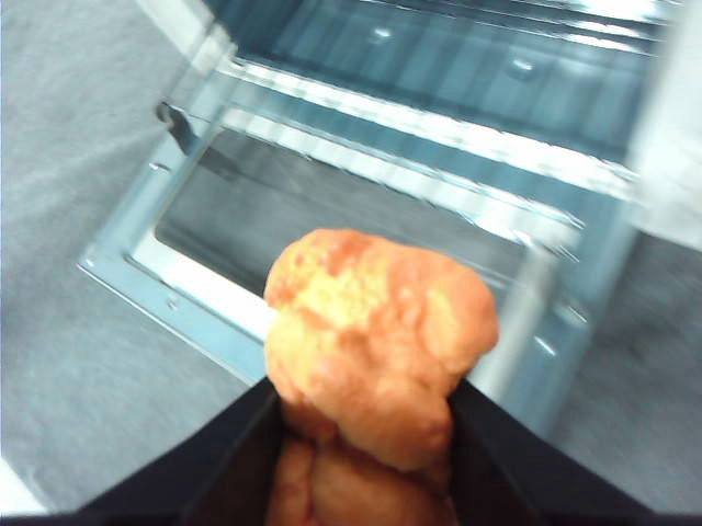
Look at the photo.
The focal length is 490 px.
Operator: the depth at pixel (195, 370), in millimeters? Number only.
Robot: 318
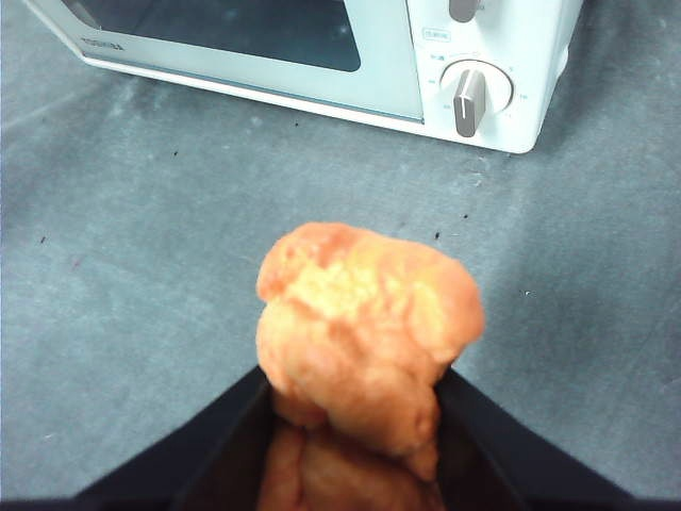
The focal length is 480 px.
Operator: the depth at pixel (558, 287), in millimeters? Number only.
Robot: 274
